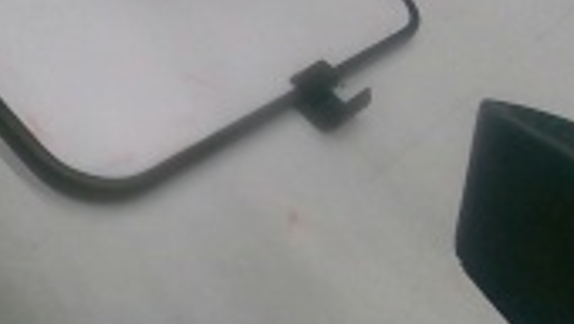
Who's closer to the camera, the small black clip seen at column 329, row 96 or the spot at column 190, row 187?
The spot at column 190, row 187
Tell me how far into the scene the spot at column 28, row 312 sits, measured from the camera. (Unit: millimeters)
Approx. 134 mm
Roughly how far is the spot at column 28, row 312 from the small black clip seen at column 329, row 96 in the actual scene? (Unit: millimeters)
Approx. 108 mm
i need the depth for the spot at column 275, row 173
(Unit: millimeters)
Approx. 188 mm
Which is the closer of the two, the spot at column 545, row 21 or the spot at column 315, row 55?
The spot at column 315, row 55
Depth of the spot at column 400, row 140 from the viewer? (Unit: millimeters)
Approx. 220 mm
96 mm — is the spot at column 383, row 150 closer than that to the camera?
No
